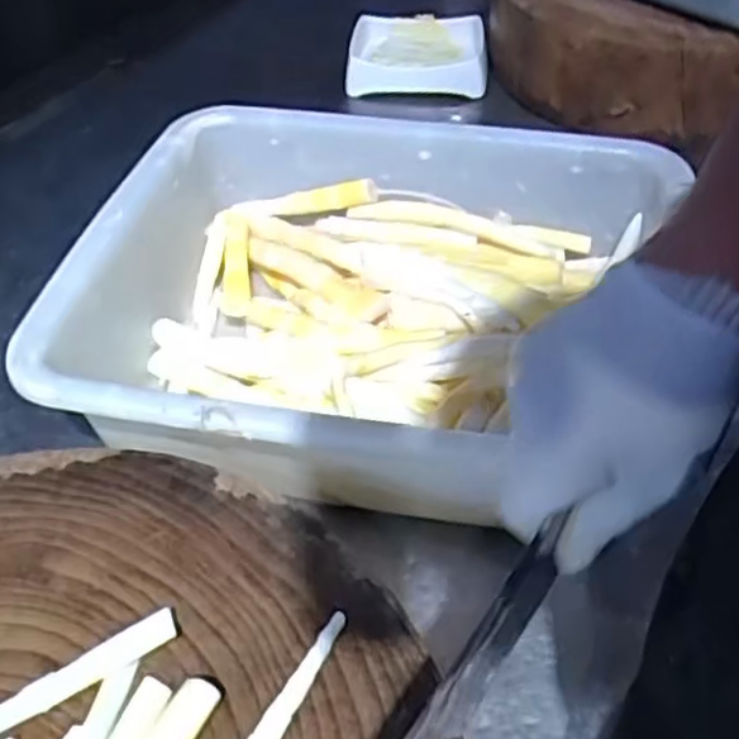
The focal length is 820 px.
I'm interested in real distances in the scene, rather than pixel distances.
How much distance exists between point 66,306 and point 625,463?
0.388 m

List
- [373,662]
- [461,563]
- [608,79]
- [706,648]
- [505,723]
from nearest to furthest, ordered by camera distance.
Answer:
[706,648]
[373,662]
[505,723]
[461,563]
[608,79]

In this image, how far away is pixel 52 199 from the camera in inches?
33.20

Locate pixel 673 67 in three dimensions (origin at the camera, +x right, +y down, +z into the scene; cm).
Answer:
(28.8, -28.6, 75.7)

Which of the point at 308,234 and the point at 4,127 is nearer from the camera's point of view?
the point at 308,234

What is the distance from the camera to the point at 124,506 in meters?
0.439

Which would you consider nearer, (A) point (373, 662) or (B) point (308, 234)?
(A) point (373, 662)

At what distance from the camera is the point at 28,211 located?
81.9 cm

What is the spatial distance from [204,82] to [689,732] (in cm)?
112.1

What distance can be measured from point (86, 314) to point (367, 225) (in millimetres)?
227

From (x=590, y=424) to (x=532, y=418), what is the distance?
0.070 ft

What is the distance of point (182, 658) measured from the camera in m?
0.382

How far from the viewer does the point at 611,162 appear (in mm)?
609

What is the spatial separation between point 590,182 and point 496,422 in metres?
0.213

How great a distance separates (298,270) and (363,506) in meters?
0.208

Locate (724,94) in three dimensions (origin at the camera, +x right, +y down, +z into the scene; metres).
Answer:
(0.336, -0.261, 0.756)

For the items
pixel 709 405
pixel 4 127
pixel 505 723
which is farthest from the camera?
pixel 4 127

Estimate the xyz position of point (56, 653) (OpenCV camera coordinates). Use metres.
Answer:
(-0.142, 0.128, 0.387)

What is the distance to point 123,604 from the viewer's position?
0.402 m

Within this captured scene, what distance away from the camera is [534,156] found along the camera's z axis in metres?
0.623

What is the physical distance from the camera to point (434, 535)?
20.93 inches

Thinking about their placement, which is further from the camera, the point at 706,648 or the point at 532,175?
the point at 532,175

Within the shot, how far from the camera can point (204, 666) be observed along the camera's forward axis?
1.246ft
